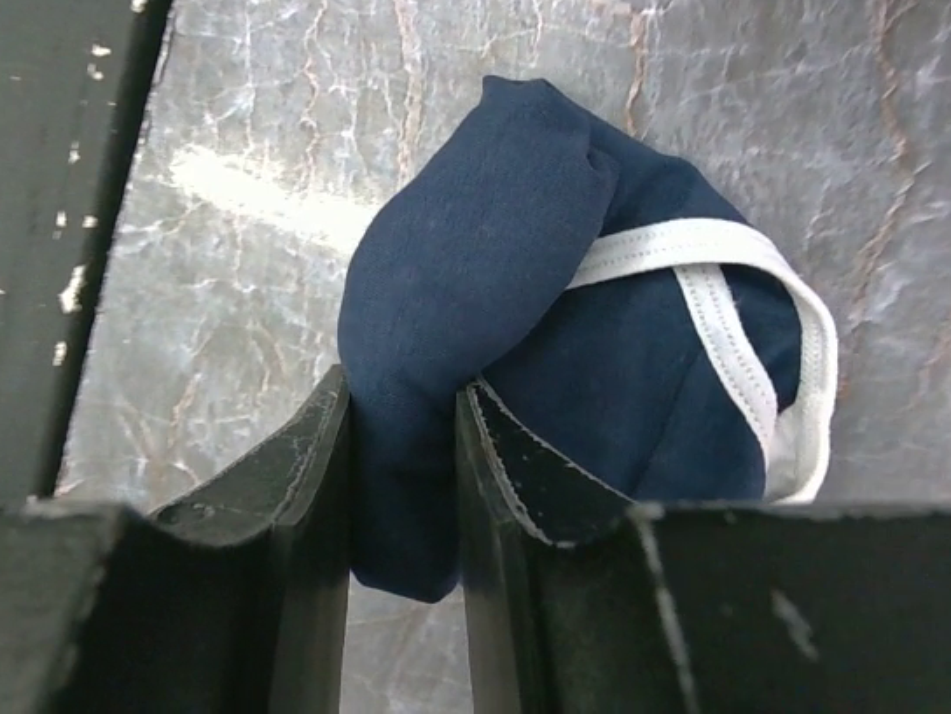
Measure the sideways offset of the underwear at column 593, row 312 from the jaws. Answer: right 3.8 cm
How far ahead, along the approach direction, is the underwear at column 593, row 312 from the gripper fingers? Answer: 0.7 cm
